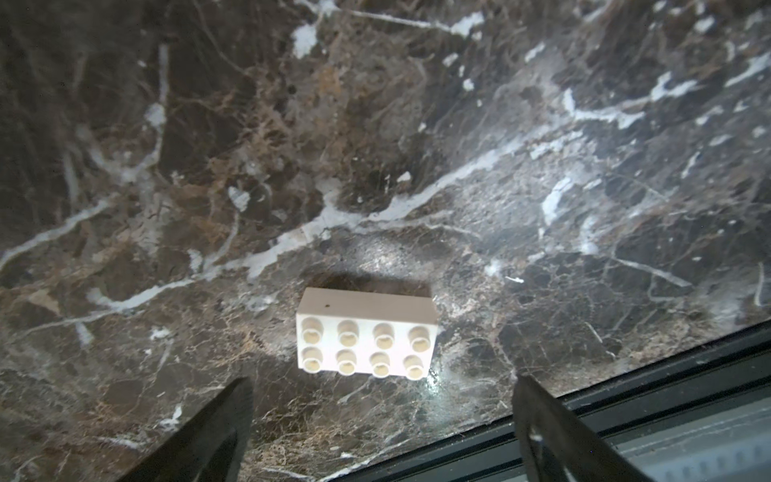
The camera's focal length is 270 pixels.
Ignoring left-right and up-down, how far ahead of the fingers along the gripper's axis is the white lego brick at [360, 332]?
It's 2.9 cm.

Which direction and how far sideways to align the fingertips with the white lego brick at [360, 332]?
Best guess: 1.0 cm to the left.

